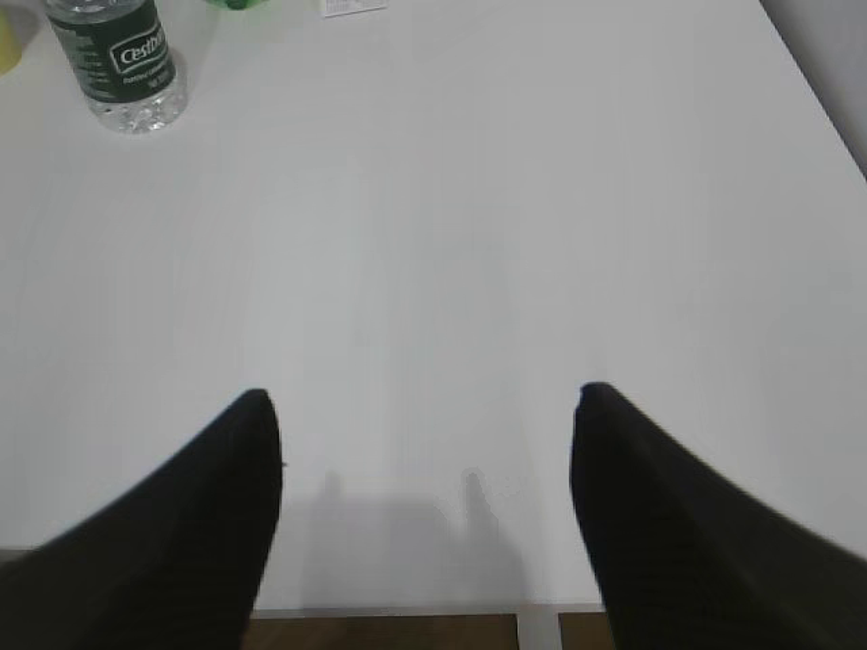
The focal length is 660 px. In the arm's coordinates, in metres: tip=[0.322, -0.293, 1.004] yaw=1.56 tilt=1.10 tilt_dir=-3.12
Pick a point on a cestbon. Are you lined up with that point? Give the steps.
Cestbon: at (115, 65)
Where the gripper would land if it went straight down: (448, 646)
Offset right in the picture ~ -0.176 m
Offset up in the picture ~ 0.285 m
Picture right, in the arm's axes = (cos(yaw), sin(yaw)) = (cos(1.56), sin(1.56)) = (0.011, 1.000)
Picture up, in the arm's axes = (-sin(yaw), cos(yaw)) = (-1.000, 0.011)
Move = offset right * picture right + offset up * picture up = -0.176 * (0.011, 1.000) + 0.285 * (-1.000, 0.011) = (-0.287, -0.173) m
New position = tip + move = (0.322, -0.293) + (-0.287, -0.173) = (0.035, -0.466) m
Distance to move = sqrt((-0.287)**2 + (-0.173)**2) = 0.335 m
Lined up (within 0.02 m)? 0.335 >= 0.02, so no
